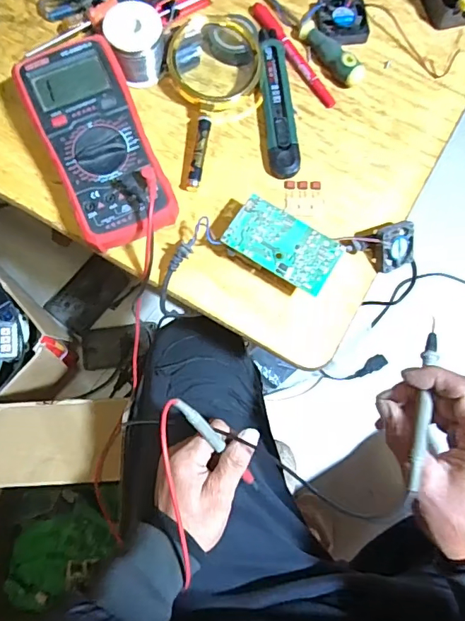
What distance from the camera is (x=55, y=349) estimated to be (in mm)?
833

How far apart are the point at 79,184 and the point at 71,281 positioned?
0.61 metres

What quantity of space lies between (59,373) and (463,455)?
67.8 cm

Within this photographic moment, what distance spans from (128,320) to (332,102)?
0.62m

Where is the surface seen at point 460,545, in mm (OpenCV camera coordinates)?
(157, 162, 328)

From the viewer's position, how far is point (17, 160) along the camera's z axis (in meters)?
0.45

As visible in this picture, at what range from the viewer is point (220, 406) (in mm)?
506

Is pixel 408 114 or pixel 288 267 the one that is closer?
pixel 288 267

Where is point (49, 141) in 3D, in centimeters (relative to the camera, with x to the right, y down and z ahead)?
(-15.7, -14.5, 40.8)

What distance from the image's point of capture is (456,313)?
1053 mm

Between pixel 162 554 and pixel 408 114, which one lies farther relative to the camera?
pixel 408 114

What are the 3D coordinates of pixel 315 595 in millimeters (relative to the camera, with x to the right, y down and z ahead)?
(81, 278, 464)

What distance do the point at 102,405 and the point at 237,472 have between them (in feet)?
0.95

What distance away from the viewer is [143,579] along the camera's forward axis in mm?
380

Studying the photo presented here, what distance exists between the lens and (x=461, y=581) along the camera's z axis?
33.5 centimetres

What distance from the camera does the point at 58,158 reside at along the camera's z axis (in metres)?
0.41

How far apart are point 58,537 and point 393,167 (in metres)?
0.68

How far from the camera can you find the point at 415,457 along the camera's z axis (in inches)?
13.13

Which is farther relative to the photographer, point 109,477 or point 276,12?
point 109,477

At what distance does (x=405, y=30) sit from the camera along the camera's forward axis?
0.50 metres

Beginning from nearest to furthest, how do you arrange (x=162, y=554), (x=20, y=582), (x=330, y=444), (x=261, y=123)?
(x=162, y=554)
(x=261, y=123)
(x=20, y=582)
(x=330, y=444)

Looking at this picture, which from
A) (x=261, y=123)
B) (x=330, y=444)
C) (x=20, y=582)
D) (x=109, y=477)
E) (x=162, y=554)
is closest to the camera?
(x=162, y=554)

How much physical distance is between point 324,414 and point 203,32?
0.83 metres
